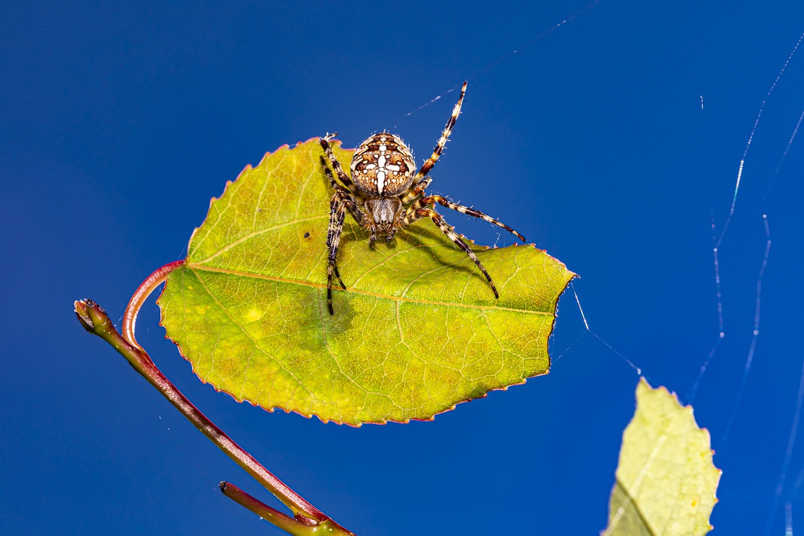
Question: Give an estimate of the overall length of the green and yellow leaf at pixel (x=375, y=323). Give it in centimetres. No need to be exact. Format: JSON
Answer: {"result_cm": 4}

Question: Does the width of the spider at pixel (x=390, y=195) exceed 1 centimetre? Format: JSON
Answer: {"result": true}

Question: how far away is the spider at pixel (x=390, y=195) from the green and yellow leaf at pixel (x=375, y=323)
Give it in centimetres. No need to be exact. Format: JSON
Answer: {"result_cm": 3}

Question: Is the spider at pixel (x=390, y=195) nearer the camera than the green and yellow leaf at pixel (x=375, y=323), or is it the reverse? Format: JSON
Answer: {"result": "green and yellow leaf"}

